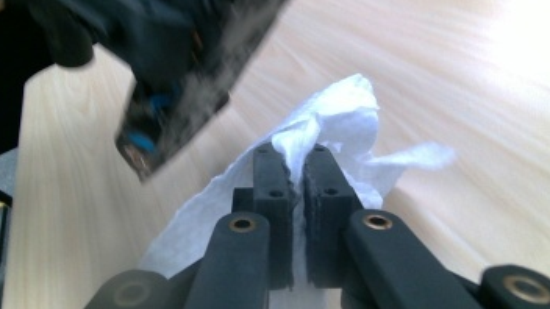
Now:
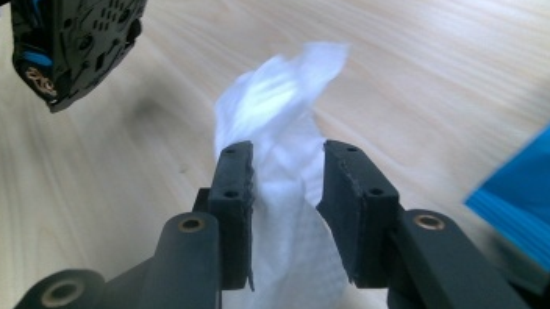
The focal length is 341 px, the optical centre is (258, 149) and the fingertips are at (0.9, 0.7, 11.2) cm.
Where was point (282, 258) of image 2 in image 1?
out of view
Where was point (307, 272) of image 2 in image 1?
out of view
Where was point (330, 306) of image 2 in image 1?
out of view
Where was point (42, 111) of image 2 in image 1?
[128, 173]
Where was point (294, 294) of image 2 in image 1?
out of view
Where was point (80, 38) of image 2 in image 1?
[180, 122]
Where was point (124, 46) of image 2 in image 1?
[210, 116]
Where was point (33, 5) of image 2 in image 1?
[150, 102]
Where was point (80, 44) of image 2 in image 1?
[178, 127]
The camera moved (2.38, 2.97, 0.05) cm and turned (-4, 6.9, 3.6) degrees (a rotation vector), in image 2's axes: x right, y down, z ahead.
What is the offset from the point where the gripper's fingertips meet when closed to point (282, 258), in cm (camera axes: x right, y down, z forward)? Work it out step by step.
Same point in image 1: out of view, so can't triangulate
Estimated depth ≈ 10.5 cm
Right of the camera = (x − centre x) × depth ÷ focal length = (282 − 258) × 10.5 ÷ 341 = 0.7 cm
Down from the camera = (y − centre y) × depth ÷ focal length = (258 − 149) × 10.5 ÷ 341 = 3.4 cm
Offset = (right, down, depth) − fingertips = (0.7, 3.4, 10.5) − (0.9, 0.7, 11.2) = (-0.2, 2.7, -0.7) cm
If I closed now, would that point be between the fingertips? no
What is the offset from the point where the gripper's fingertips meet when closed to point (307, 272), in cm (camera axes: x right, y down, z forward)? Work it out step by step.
Same point in image 1: out of view, so can't triangulate
Estimated depth ≈ 10.4 cm
Right of the camera = (x − centre x) × depth ÷ focal length = (307 − 258) × 10.4 ÷ 341 = 1.5 cm
Down from the camera = (y − centre y) × depth ÷ focal length = (272 − 149) × 10.4 ÷ 341 = 3.8 cm
Offset = (right, down, depth) − fingertips = (1.5, 3.8, 10.4) − (0.9, 0.7, 11.2) = (0.6, 3.1, -0.8) cm
If I closed now, would that point be between the fingertips? no
